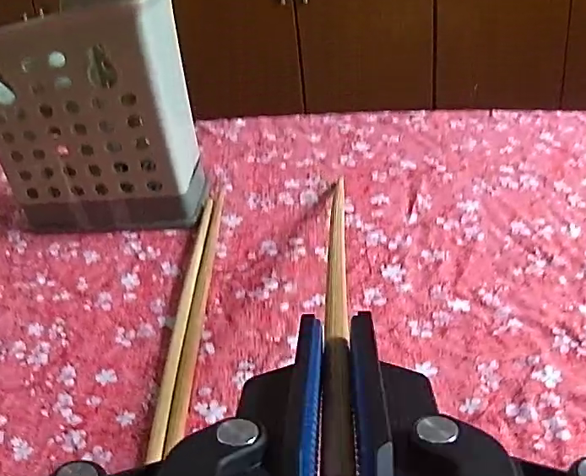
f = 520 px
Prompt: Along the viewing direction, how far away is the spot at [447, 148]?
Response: Approximately 0.367 m

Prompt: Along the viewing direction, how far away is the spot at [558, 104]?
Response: Approximately 1.452 m

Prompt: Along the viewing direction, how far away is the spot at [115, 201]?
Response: Approximately 0.315 m

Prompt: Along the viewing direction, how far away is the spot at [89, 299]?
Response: Approximately 0.280 m

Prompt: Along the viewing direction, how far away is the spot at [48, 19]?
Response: Approximately 0.234 m

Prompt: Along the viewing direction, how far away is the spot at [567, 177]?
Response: Approximately 0.324 m

